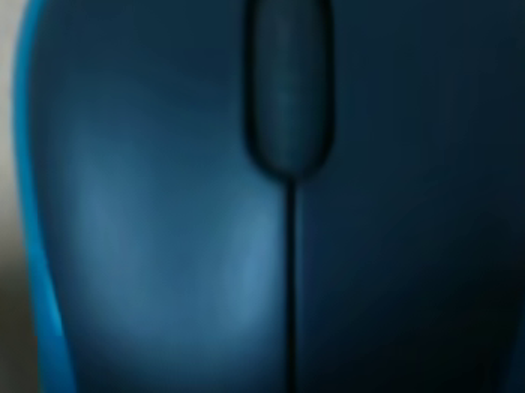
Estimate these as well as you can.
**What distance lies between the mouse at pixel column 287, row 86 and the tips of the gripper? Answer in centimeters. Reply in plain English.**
4.5 centimetres away.

